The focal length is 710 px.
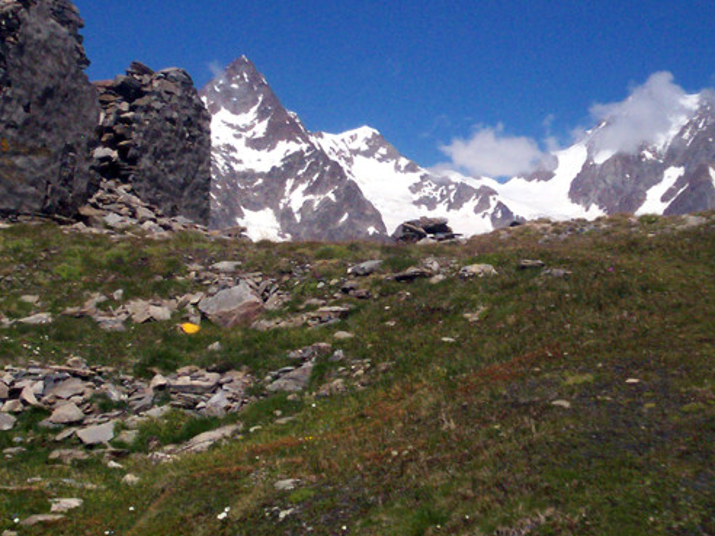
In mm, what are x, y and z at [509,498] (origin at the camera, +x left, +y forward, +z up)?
(-2042, 9622, -3094)

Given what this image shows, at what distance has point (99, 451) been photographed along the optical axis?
14712 mm

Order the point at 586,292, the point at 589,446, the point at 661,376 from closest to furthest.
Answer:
the point at 589,446, the point at 661,376, the point at 586,292

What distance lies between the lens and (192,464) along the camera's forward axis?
13.6m

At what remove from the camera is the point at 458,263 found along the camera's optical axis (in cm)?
2406

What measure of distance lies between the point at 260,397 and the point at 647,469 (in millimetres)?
9684

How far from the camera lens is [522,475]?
33.8ft

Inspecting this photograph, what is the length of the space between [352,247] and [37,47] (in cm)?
1524

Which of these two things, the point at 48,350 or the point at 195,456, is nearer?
the point at 195,456

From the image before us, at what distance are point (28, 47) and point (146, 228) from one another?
862 cm

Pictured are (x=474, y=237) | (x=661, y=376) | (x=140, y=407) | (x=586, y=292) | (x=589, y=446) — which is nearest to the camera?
(x=589, y=446)

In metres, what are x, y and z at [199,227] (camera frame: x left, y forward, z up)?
(7.94, 35.93, 2.07)

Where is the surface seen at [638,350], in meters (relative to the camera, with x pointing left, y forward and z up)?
(-6.12, 15.40, -1.80)

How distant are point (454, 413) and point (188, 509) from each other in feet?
16.9

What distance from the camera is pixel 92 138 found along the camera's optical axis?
32.3 m

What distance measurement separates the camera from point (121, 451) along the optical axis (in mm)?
14775

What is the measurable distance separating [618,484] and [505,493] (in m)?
1.51

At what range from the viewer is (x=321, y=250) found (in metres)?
26.9

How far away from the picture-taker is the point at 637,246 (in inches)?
1026

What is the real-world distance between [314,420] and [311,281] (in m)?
8.63

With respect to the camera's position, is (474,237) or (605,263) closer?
(605,263)

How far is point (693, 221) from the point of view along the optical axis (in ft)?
94.4

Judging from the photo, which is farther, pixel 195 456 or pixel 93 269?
pixel 93 269
